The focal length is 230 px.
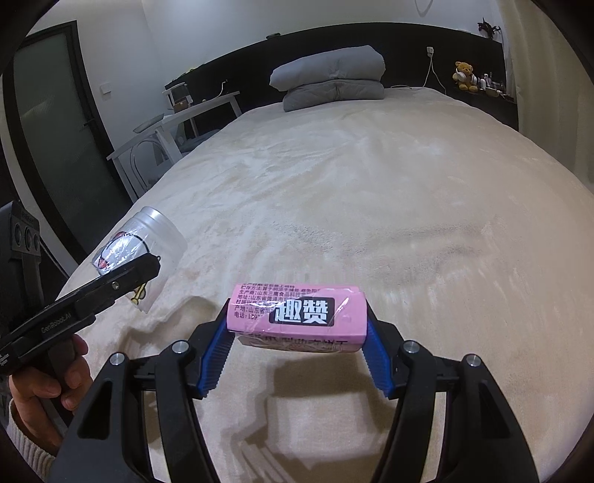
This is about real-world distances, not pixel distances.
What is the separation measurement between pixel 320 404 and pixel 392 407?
0.175 ft

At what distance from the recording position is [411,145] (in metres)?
0.419

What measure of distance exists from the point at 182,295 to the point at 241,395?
6.17 inches

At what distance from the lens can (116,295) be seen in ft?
0.375

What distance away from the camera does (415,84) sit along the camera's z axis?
1.182m

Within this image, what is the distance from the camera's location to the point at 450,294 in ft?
0.563

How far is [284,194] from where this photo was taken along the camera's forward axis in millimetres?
362

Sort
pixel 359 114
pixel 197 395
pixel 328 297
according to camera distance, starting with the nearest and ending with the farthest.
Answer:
pixel 197 395 → pixel 328 297 → pixel 359 114

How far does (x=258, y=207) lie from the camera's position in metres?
0.356

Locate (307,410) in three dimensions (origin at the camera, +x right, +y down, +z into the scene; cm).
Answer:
(1.0, 12.1, 13.8)

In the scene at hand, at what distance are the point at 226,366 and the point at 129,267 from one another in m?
0.117

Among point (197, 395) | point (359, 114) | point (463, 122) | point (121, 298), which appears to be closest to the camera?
point (197, 395)

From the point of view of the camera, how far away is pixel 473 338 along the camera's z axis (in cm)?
13.2

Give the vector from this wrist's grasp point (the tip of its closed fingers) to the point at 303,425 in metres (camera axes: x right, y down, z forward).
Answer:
(0.006, 0.095, 0.001)

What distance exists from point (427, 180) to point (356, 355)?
291mm

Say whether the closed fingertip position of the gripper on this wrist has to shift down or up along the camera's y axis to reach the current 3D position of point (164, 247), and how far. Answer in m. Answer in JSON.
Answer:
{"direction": "up", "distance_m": 0.036}

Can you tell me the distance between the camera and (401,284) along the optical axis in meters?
0.199

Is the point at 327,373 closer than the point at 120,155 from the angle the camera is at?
Yes

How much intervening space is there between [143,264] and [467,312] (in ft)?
0.858

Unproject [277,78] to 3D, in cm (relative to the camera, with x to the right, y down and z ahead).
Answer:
(-9.5, -99.5, 108.3)

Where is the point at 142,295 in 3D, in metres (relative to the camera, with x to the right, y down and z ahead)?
(-0.111, 0.035, 0.137)

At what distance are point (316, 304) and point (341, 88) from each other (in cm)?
135.0

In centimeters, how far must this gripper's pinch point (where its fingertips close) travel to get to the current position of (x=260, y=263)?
15.1

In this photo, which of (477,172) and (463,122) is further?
(463,122)

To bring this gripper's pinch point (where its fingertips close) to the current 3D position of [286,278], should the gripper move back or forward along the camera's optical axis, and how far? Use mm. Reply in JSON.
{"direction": "forward", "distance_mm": 115}

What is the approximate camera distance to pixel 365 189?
322 mm

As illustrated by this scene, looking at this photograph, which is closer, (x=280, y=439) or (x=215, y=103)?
(x=280, y=439)
